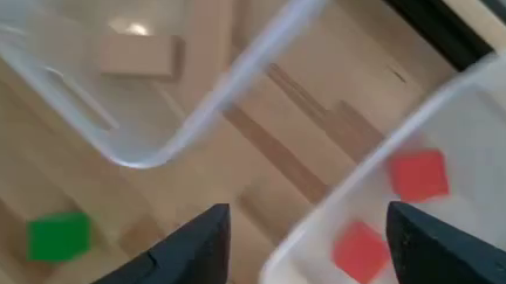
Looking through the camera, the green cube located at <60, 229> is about 27.5 cm away.
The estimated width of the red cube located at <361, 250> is 3.4 cm.
